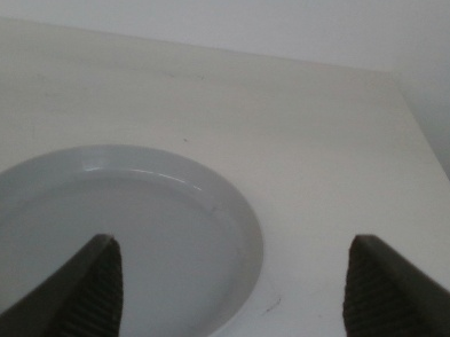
Input: Distance of the light grey bowl at (135, 193) from the gripper fingertips?
Output: 26.4 centimetres
